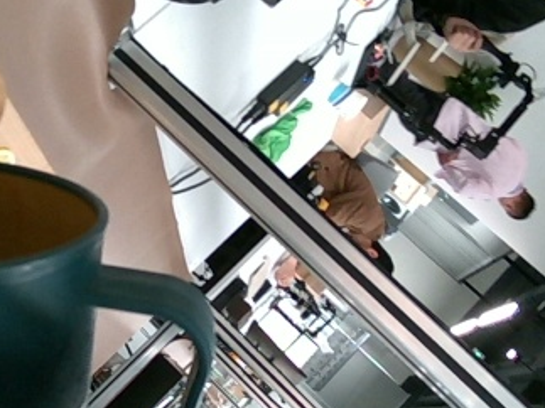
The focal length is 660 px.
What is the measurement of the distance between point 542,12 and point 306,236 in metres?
1.515

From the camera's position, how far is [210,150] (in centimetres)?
65.6

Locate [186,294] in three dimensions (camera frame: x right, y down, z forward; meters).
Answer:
(-0.017, 0.018, 0.125)

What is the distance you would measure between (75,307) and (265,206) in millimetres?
528

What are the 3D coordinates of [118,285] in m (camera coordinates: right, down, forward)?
(-0.029, 0.016, 0.122)

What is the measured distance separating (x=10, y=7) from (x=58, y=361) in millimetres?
476

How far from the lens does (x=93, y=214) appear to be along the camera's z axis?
138 mm

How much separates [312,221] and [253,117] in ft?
2.049

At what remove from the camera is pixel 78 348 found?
0.122 m

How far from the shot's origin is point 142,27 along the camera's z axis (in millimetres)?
732

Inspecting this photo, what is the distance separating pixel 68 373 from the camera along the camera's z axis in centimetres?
12.0

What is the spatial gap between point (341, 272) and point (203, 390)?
0.492m

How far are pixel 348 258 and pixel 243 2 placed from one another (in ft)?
1.426

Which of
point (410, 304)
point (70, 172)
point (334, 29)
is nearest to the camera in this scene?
point (410, 304)

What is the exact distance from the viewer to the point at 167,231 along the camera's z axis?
1.340m

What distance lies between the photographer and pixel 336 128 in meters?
1.910

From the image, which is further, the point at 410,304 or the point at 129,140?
the point at 129,140

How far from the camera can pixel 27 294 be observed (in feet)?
0.342

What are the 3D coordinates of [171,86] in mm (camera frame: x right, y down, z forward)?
(-105, -120, 675)

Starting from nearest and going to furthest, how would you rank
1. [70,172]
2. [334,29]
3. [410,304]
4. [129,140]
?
1. [410,304]
2. [70,172]
3. [129,140]
4. [334,29]

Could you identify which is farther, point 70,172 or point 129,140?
point 129,140

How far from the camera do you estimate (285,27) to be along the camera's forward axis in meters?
1.090

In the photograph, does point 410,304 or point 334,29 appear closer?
point 410,304
